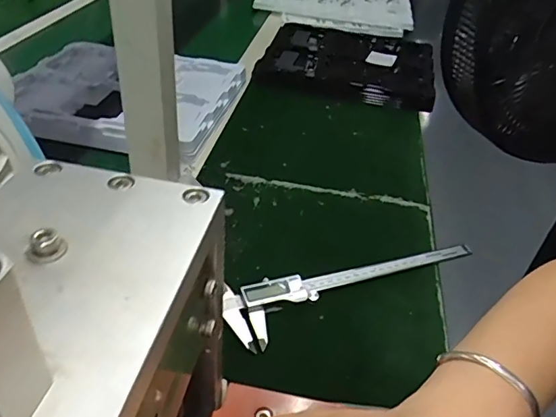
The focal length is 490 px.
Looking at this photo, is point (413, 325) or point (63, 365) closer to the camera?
point (63, 365)

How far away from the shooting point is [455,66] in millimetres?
547

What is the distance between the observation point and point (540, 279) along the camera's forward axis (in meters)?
0.339

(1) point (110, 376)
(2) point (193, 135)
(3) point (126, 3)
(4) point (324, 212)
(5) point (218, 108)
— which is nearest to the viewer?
(1) point (110, 376)

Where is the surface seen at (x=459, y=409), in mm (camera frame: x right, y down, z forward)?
(86, 96, 229)

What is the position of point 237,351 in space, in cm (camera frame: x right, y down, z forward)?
(-3.4, 12.2, 41.6)

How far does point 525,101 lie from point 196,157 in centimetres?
39.7

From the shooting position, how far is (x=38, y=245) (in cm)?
15.3

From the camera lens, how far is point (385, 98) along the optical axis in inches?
32.52

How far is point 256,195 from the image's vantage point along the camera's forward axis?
593mm

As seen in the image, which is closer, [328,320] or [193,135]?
[328,320]

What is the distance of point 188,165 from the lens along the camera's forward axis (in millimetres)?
626

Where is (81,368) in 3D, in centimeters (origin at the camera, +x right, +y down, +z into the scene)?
(-5.0, 4.1, 12.6)

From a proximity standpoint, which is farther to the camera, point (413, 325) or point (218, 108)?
point (218, 108)

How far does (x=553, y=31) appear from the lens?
0.604 metres

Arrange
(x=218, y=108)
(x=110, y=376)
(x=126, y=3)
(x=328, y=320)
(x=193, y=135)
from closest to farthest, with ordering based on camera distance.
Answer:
(x=110, y=376), (x=126, y=3), (x=328, y=320), (x=193, y=135), (x=218, y=108)

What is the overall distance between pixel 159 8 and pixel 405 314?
35.7 cm

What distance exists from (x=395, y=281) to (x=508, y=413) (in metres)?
0.273

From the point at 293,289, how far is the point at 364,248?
4.43 inches

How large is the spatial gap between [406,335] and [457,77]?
298 mm

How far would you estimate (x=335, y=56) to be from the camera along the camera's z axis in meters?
0.906

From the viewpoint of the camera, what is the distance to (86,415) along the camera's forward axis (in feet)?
0.382

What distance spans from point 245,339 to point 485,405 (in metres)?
0.231
